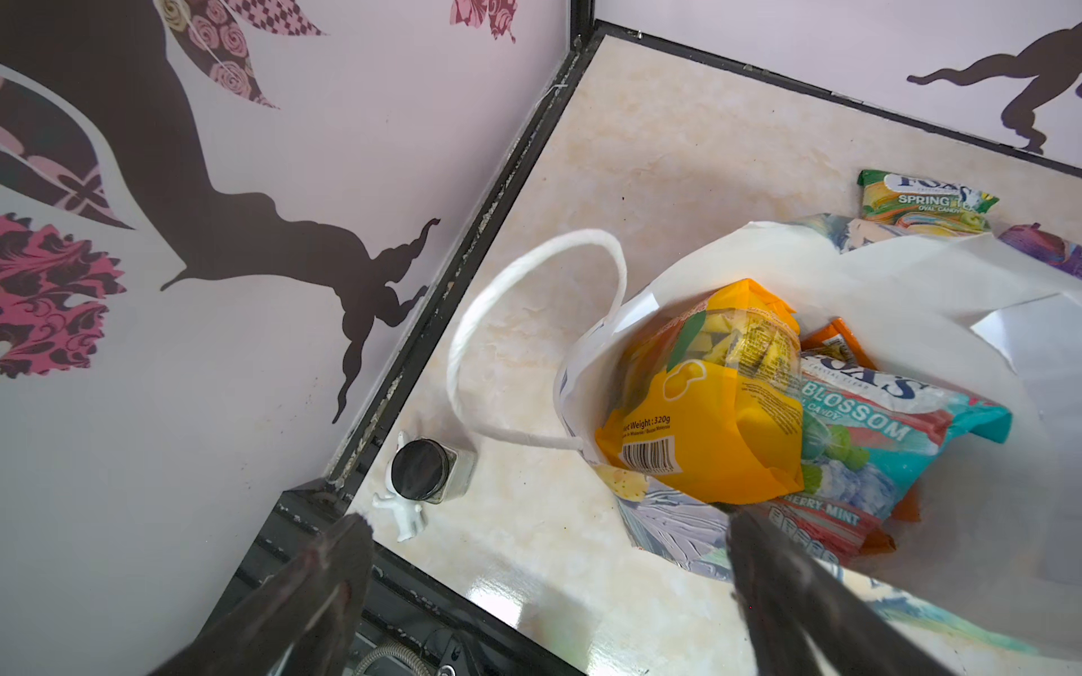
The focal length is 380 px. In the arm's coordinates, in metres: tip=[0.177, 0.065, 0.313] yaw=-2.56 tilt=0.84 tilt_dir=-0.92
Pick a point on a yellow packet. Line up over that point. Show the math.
Yellow packet: at (714, 410)
Where the gripper would land: (566, 492)
Offset right in the image ~ 0.089 m
Offset up in the image ~ 0.046 m
Image right, in the arm's axes = (cos(yaw), sin(yaw)) = (cos(-2.56), sin(-2.56)) = (-0.836, -0.549)
Image up, in the arm's axes = (-sin(yaw), cos(yaw)) = (0.549, -0.836)
Move = offset right * image right + offset up * image up = 0.089 * (-0.836, -0.549) + 0.046 * (0.549, -0.836) = (-0.049, -0.087) m
Target = tip + move = (0.177, 0.065) + (-0.049, -0.087) = (0.128, -0.022) m
Length of the move = sqrt((-0.049)**2 + (-0.087)**2) = 0.100 m
Lined up to begin with (within 0.02 m)? 0.100 >= 0.02, so no
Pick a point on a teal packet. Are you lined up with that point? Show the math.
Teal packet: at (878, 432)
Where the gripper would land: (566, 492)
Offset right in the image ~ 0.181 m
Offset up in the image ~ 0.034 m
Image right, in the arm's axes = (cos(yaw), sin(yaw)) = (cos(-2.56), sin(-2.56)) = (-0.836, -0.549)
Image up, in the arm's axes = (-sin(yaw), cos(yaw)) = (0.549, -0.836)
Move = offset right * image right + offset up * image up = 0.181 * (-0.836, -0.549) + 0.034 * (0.549, -0.836) = (-0.133, -0.128) m
Target = tip + move = (0.177, 0.065) + (-0.133, -0.128) = (0.044, -0.063) m
Length of the move = sqrt((-0.133)**2 + (-0.128)**2) = 0.185 m
Lined up (within 0.02 m)? 0.185 >= 0.02, so no
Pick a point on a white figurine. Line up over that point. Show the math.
White figurine: at (403, 514)
Where the gripper would land: (566, 492)
Offset right in the image ~ -0.155 m
Offset up in the image ~ -0.016 m
Image right, in the arm's axes = (cos(yaw), sin(yaw)) = (cos(-2.56), sin(-2.56)) = (-0.836, -0.549)
Image up, in the arm's axes = (-sin(yaw), cos(yaw)) = (0.549, -0.836)
Move = offset right * image right + offset up * image up = -0.155 * (-0.836, -0.549) + (-0.016) * (0.549, -0.836) = (0.121, 0.098) m
Target = tip + move = (0.177, 0.065) + (0.121, 0.098) = (0.298, 0.163) m
Length of the move = sqrt(0.121**2 + 0.098**2) = 0.156 m
Lined up to begin with (within 0.02 m)? 0.156 >= 0.02, so no
